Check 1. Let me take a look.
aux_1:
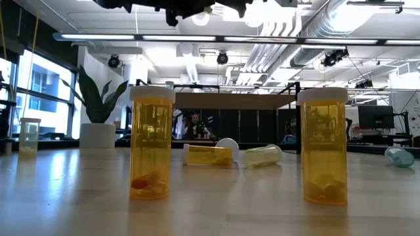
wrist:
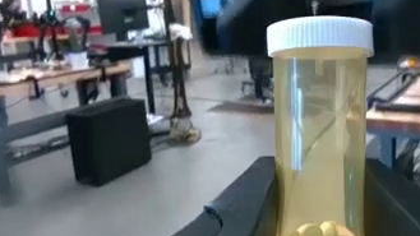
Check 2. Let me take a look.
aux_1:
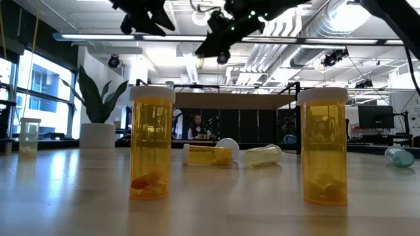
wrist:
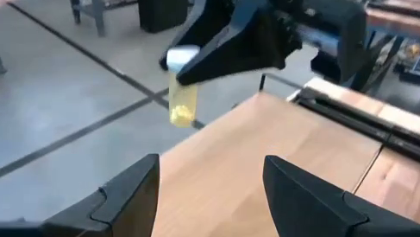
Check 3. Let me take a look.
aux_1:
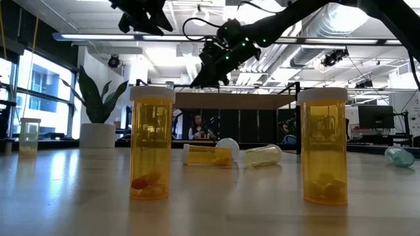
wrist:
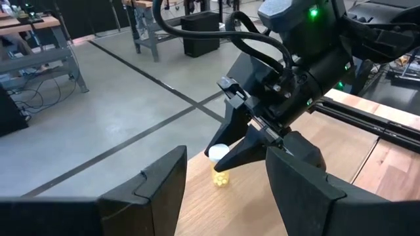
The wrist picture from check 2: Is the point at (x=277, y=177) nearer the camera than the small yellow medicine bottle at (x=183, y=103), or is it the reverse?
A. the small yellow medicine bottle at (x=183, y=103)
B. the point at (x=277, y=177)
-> B.
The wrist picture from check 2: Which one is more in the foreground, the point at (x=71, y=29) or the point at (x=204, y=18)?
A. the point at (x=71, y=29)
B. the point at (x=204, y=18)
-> B.
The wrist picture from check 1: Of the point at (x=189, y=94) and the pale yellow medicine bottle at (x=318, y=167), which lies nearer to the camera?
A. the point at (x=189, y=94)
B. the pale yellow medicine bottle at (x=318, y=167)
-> B.
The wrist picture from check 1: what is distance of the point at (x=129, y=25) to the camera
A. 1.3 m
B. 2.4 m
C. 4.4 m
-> C.
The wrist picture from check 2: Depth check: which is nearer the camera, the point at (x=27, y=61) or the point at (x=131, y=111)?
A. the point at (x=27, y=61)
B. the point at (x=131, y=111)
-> B.
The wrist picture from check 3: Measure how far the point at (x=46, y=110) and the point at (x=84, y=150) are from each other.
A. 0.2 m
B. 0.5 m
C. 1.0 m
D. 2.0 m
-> C.
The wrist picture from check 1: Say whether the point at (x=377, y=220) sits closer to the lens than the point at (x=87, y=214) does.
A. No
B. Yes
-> B.
